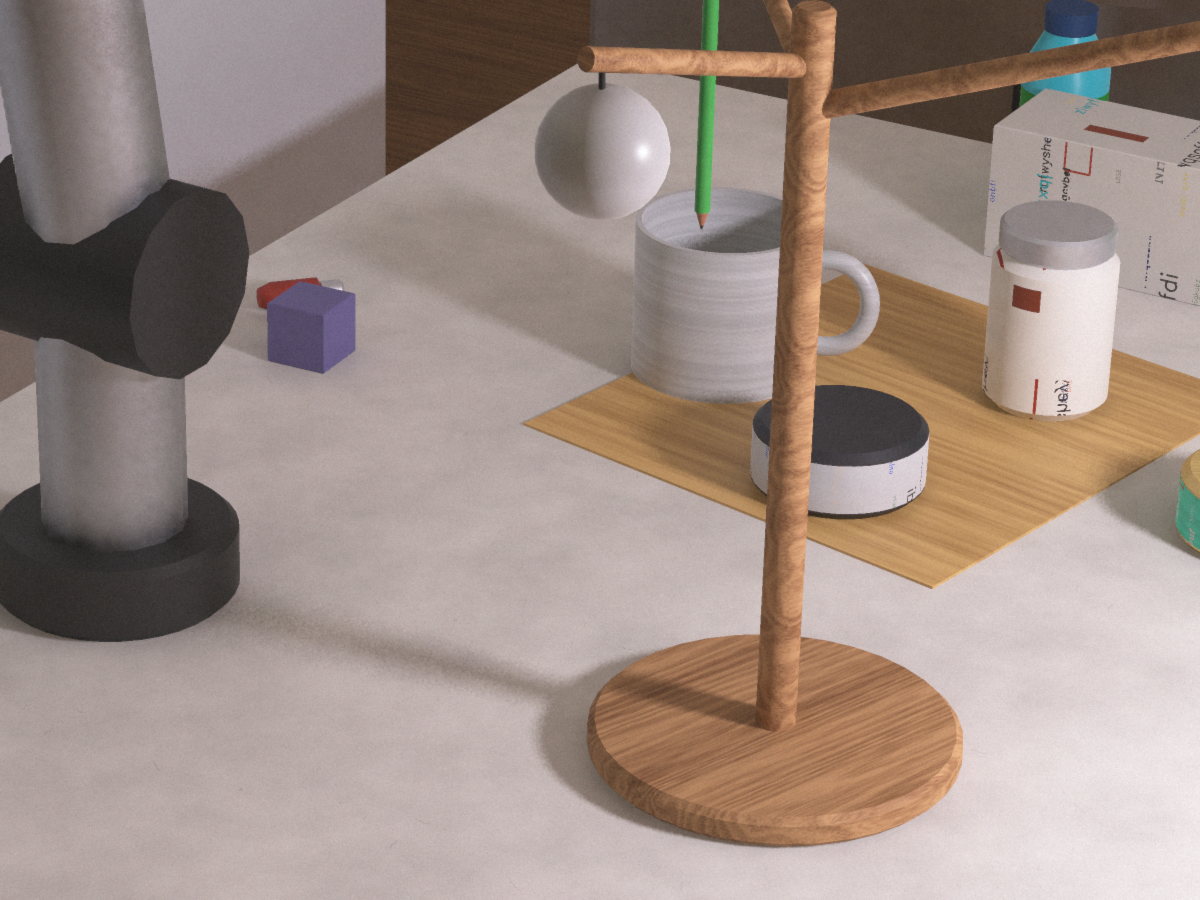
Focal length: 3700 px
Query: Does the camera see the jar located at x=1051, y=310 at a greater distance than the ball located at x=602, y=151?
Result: yes
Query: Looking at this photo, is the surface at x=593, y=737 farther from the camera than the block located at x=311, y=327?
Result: no
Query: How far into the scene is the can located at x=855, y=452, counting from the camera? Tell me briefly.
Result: 1.74 meters from the camera.
